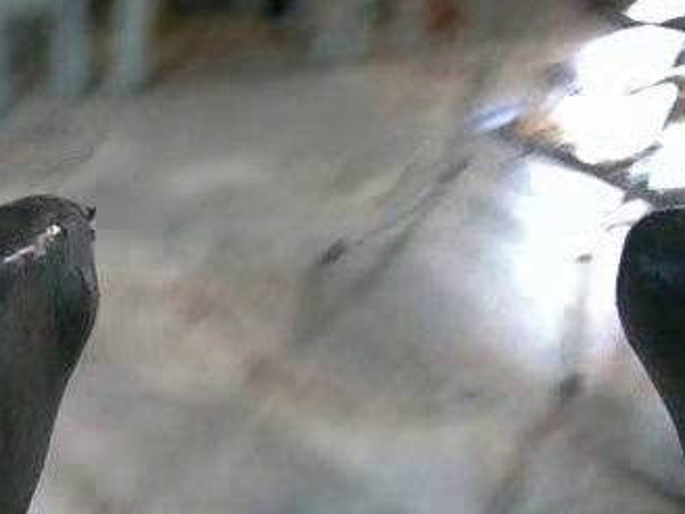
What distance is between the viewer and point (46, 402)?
0.298 feet

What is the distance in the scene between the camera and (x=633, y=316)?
11.0cm

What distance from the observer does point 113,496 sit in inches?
42.40

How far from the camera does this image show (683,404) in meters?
0.101
